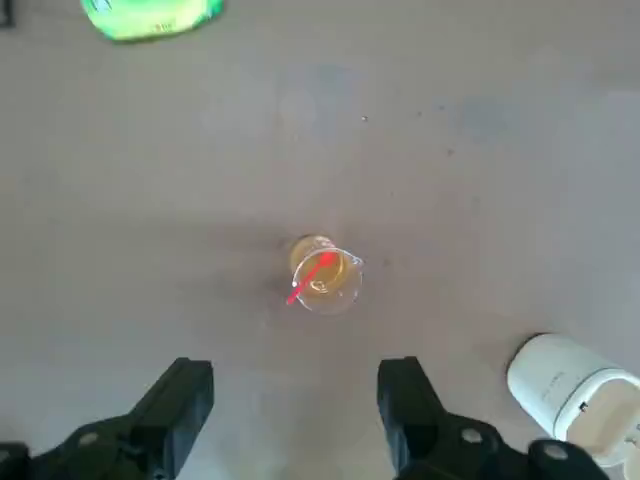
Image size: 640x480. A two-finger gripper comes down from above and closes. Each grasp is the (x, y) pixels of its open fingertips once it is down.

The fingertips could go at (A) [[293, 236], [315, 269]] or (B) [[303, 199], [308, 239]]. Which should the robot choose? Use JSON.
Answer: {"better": "A", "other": "misses"}

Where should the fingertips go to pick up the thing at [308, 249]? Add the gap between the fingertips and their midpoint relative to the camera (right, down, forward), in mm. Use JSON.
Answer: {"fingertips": [[288, 270], [343, 230]], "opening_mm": 80, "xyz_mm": [-8, 7, 453]}

